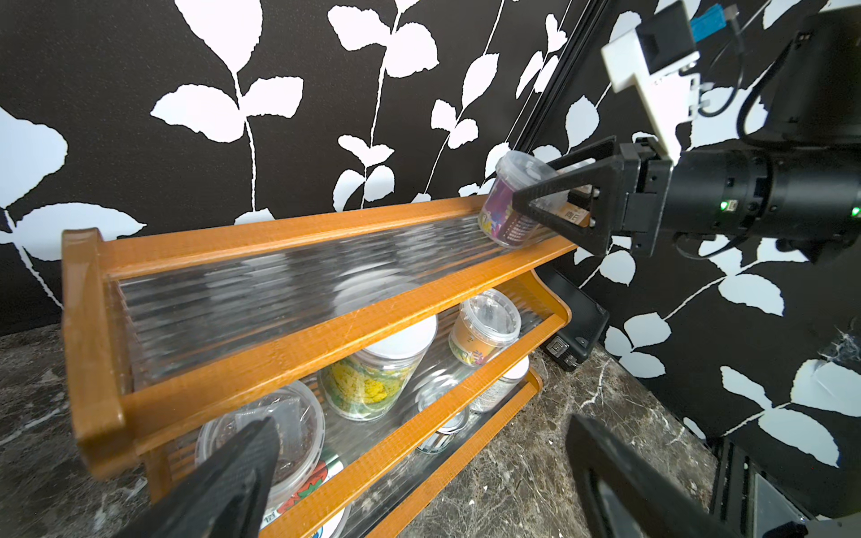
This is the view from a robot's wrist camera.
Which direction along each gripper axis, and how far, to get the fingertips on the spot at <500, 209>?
7.3 centimetres to the right, 0.0 centimetres up, 21.2 centimetres forward
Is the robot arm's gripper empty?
No, it's holding a container.
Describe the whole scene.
A wooden rack stands on a dark marbled surface, with clear plastic tubs and other containers on its lower levels. A black robot arm reaches in from the right, holding a container at the top level. The black walls behind are covered in a white leaf pattern.
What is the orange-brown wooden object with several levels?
It is a small shelf rack with wooden rails.
